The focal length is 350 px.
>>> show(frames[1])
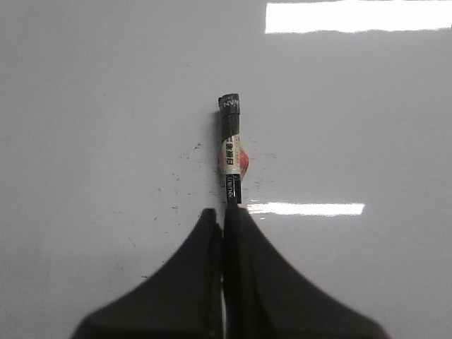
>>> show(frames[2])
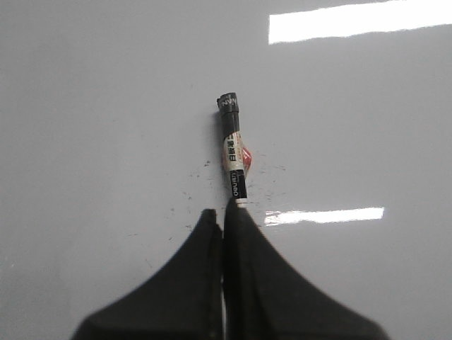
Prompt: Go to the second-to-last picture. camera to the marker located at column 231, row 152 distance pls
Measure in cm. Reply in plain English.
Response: The distance from the camera to the marker located at column 231, row 152 is 32.5 cm.

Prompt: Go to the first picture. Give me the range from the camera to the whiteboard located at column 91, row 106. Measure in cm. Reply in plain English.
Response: As far as I can tell, the whiteboard located at column 91, row 106 is 35.5 cm from the camera.

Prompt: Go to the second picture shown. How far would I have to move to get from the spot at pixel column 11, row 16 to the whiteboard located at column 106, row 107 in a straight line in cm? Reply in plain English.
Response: Measured point to point, the spot at pixel column 11, row 16 and the whiteboard located at column 106, row 107 are 15.8 cm apart.

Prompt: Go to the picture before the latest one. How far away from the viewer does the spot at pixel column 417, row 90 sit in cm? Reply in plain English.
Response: The range from the camera to the spot at pixel column 417, row 90 is 36.9 cm.

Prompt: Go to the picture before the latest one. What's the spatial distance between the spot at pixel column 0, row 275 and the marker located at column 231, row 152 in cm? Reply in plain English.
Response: In the real scene, the spot at pixel column 0, row 275 and the marker located at column 231, row 152 are separated by 24.1 cm, point to point.

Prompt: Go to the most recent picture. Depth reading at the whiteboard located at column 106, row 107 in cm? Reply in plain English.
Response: The whiteboard located at column 106, row 107 sits 36.9 cm from the camera.

